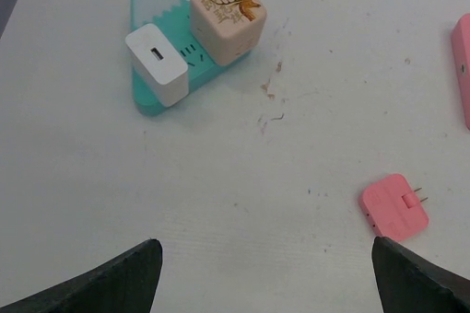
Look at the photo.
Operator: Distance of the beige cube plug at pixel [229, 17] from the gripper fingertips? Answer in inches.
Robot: Roughly 10.1 inches.
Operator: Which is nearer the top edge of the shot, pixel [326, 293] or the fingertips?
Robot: The fingertips are closer to the top edge than pixel [326, 293].
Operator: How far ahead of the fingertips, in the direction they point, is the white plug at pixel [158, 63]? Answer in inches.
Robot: 8.0 inches ahead.
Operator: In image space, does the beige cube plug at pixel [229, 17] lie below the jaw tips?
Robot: No.
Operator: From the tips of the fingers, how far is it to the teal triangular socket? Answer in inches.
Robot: I estimate 13.2 inches.
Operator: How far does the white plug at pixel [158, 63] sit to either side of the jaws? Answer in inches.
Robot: 4.0 inches left or so.
